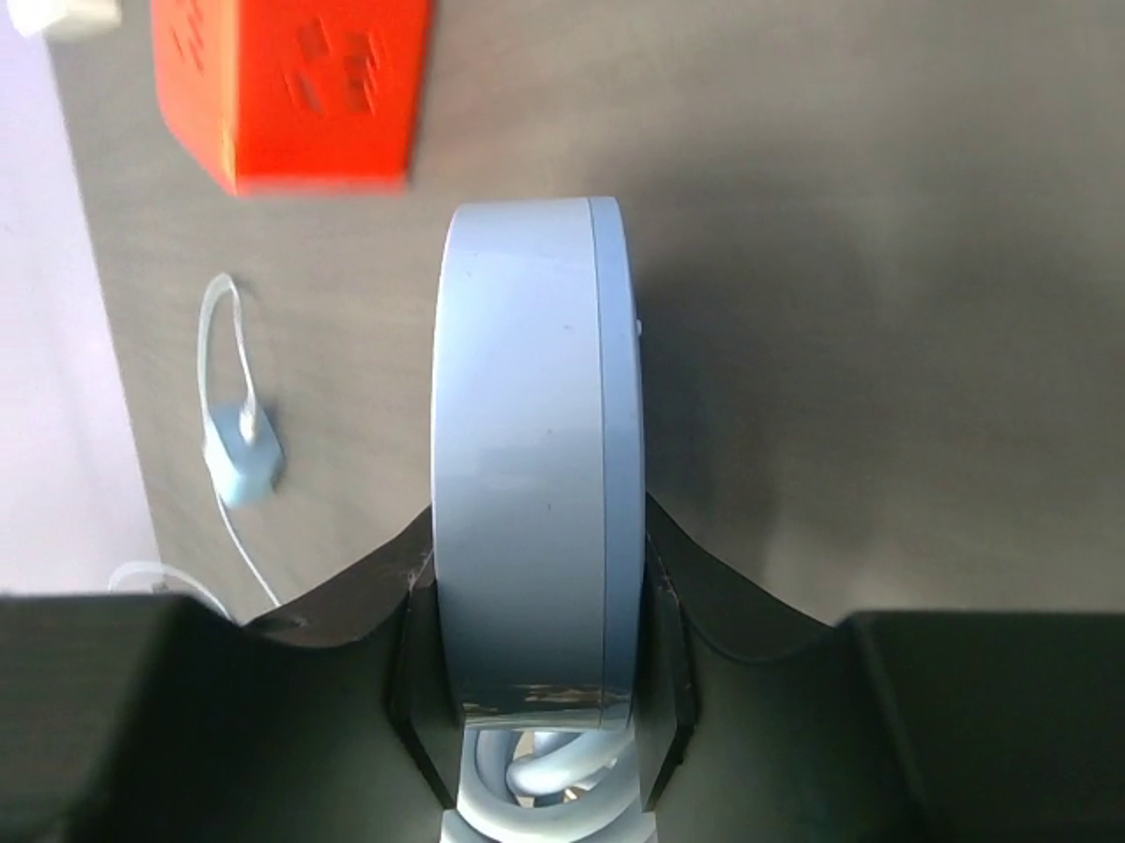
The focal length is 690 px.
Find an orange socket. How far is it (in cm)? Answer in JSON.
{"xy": [283, 95], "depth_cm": 18.4}
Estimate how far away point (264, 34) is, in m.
0.173
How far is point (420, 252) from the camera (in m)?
0.234
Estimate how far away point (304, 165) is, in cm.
20.0
